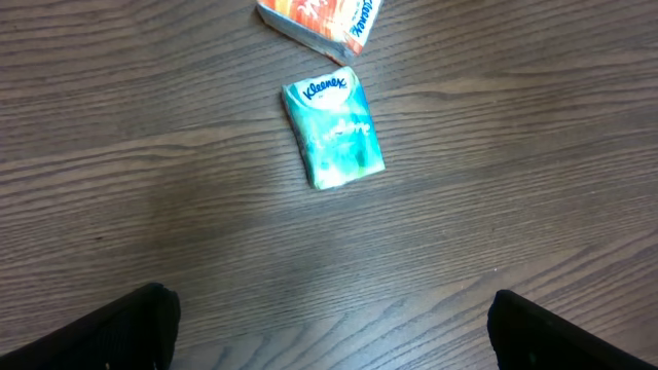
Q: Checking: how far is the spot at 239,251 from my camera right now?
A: 9.7 inches.
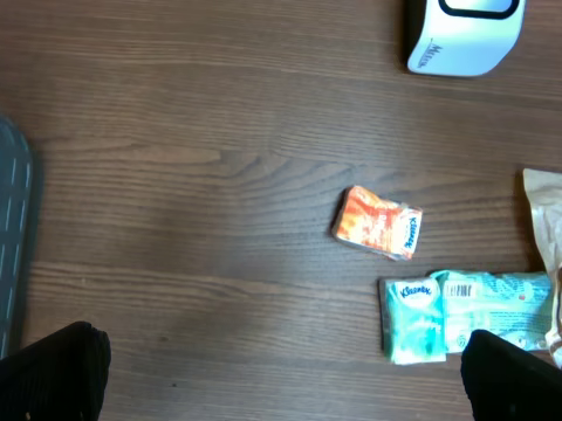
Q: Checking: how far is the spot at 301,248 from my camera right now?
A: 14.7 inches.
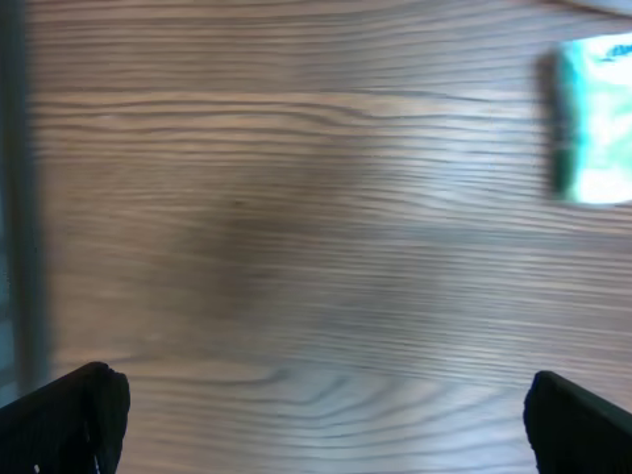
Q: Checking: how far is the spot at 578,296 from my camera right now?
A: 8.9 inches.
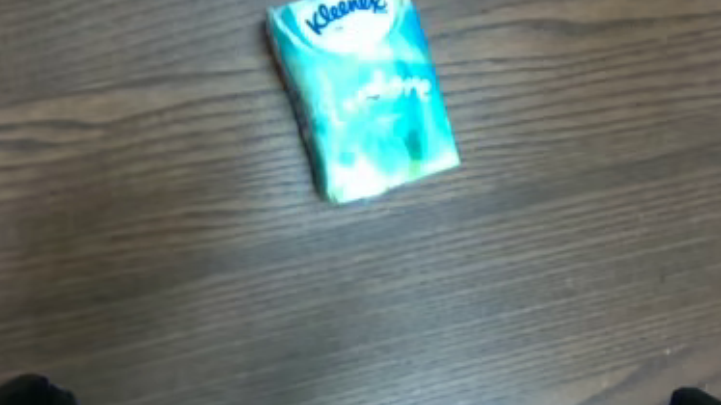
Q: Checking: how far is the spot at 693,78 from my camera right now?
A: 10.7 inches.
